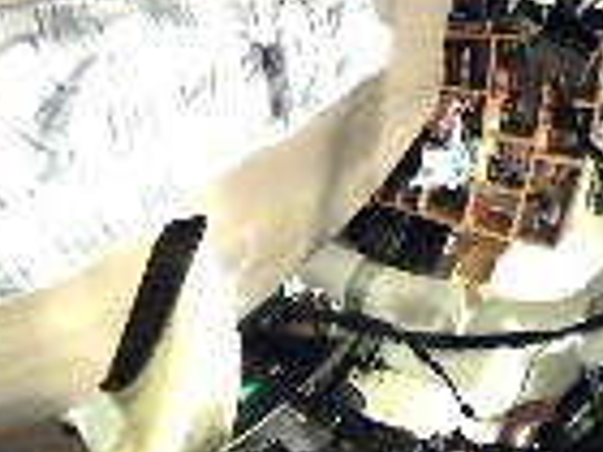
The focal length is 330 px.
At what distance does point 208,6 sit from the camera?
0.181m

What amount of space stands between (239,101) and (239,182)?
0.316 feet

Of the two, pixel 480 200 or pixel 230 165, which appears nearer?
pixel 230 165

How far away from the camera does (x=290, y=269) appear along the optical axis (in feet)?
1.690

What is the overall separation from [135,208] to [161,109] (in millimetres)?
75

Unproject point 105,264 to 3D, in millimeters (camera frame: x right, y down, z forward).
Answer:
(-156, 45, 259)

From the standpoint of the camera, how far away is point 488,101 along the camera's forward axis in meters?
2.076

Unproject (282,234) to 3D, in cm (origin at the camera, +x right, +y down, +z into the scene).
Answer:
(-2.5, 1.1, 45.2)

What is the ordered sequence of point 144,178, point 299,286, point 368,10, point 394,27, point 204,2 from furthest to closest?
point 299,286
point 394,27
point 368,10
point 144,178
point 204,2

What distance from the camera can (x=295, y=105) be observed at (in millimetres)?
288

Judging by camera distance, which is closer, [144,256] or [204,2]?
[204,2]

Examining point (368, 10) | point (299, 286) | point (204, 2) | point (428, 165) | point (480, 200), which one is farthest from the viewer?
point (480, 200)

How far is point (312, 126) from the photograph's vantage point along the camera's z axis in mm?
406

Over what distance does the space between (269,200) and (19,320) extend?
280 millimetres

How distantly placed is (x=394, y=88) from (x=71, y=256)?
0.581 meters

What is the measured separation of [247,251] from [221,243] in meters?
0.051

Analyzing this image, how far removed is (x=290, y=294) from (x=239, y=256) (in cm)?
36.1

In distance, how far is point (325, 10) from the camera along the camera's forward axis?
242mm

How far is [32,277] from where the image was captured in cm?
18.1

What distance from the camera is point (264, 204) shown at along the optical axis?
39.3cm

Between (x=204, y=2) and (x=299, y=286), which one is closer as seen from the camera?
(x=204, y=2)

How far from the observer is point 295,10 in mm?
229

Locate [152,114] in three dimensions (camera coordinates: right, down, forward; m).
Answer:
(-0.101, -0.070, 0.200)
